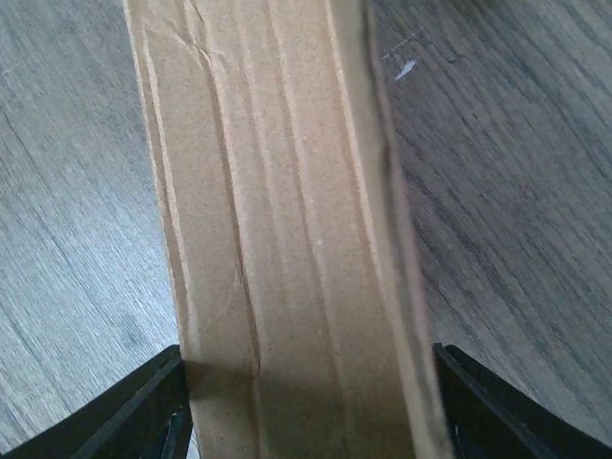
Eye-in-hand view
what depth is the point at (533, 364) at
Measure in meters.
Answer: 0.169 metres
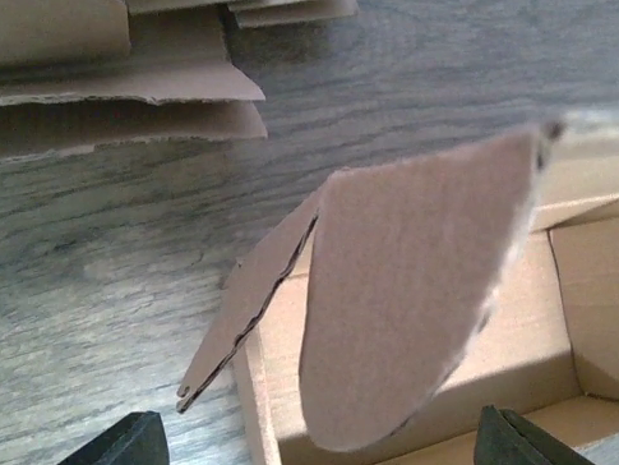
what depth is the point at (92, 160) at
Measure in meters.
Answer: 0.207 metres
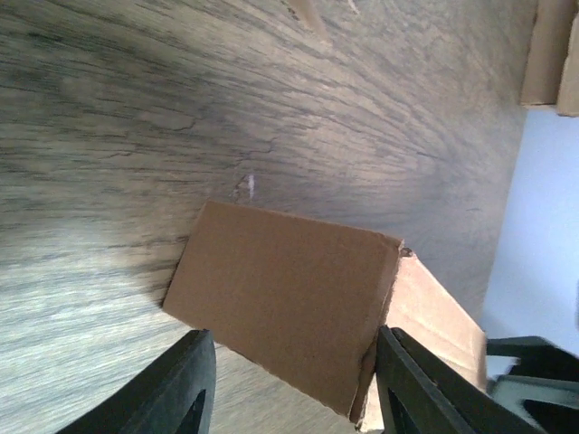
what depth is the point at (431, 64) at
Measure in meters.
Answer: 0.292 metres
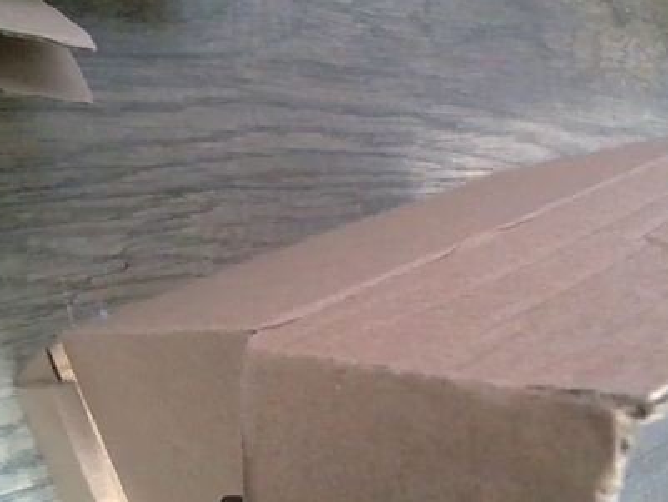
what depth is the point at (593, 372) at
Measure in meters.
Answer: 0.052 metres
